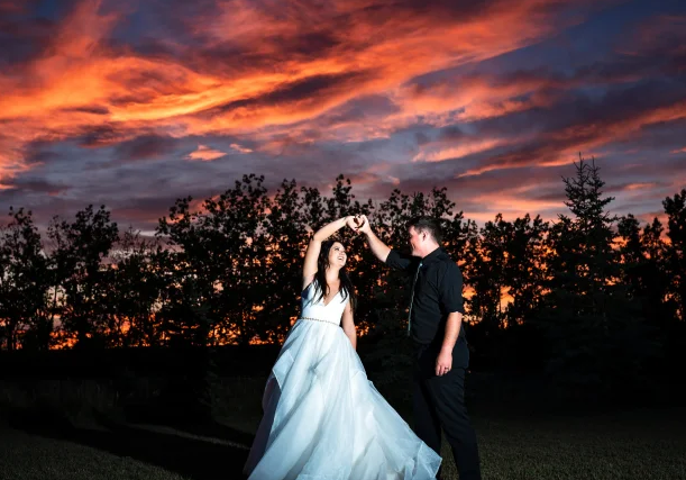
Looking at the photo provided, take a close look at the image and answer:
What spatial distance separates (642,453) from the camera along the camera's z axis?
10.1 meters

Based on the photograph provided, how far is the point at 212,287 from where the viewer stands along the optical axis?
137 feet

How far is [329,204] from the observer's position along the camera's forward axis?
42617mm

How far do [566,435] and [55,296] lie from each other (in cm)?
4327

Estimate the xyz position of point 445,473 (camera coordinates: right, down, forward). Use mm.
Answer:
(1171, 2676, 8162)

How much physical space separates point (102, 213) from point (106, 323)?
820 centimetres

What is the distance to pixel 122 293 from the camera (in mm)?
47446

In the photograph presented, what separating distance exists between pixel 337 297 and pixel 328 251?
50 centimetres

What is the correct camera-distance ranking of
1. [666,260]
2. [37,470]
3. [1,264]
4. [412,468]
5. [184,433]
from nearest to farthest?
[412,468]
[37,470]
[184,433]
[1,264]
[666,260]

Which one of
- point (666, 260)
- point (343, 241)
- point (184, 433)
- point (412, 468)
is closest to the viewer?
point (412, 468)

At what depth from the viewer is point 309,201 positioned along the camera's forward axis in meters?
42.8

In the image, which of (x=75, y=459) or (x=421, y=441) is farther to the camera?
(x=75, y=459)

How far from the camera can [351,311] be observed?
7.76 m

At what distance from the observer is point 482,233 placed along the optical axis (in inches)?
2226

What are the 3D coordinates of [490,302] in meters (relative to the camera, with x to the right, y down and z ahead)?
(13.23, 5.66, 64.25)

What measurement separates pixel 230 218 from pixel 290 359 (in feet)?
121

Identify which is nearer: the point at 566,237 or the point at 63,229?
the point at 566,237

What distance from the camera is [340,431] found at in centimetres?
686

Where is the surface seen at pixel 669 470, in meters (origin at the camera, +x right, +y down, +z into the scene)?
(3.89, 2.74, 8.44)

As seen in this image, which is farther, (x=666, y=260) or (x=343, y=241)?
(x=666, y=260)

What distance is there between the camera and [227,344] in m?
40.5

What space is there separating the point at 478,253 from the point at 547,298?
102 feet

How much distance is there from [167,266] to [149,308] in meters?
4.11
